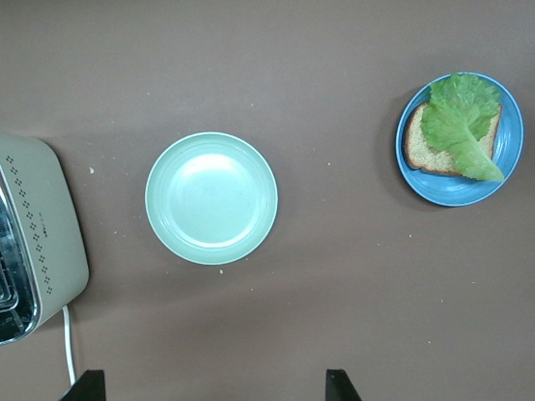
Turning the picture 90 degrees clockwise into portrait, which half would hold the toaster, the top or bottom? Answer in JSON.
Answer: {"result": "top"}
Which way does the toaster travel if it's shoved outward, away from the photo's middle, right or left? Answer in JSON.
Answer: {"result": "left"}
